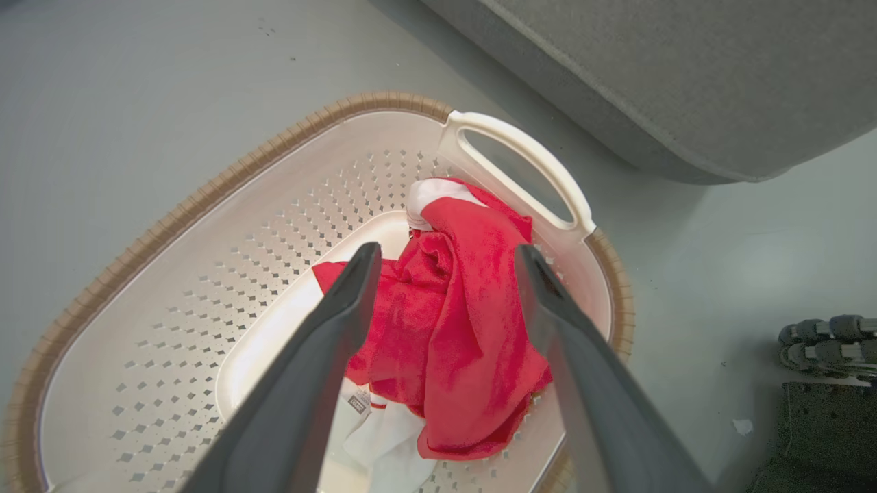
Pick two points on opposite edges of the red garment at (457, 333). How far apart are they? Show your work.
True span ≈ 15.0 cm
Edge pixels: (409, 406), (531, 226)
Span in pixels = √((531 − 409)² + (406 − 226)²) = 217 px
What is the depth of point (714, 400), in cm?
34.1
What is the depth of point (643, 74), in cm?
25.9
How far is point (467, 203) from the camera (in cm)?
22.3
